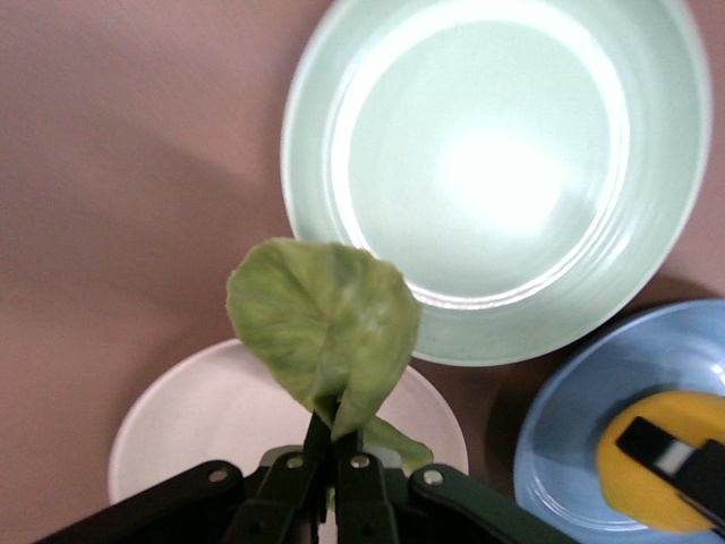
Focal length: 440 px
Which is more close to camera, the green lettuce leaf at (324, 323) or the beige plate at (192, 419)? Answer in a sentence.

The green lettuce leaf is the nearer one.

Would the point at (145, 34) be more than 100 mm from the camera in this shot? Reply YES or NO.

YES

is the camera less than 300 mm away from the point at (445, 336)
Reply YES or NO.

YES

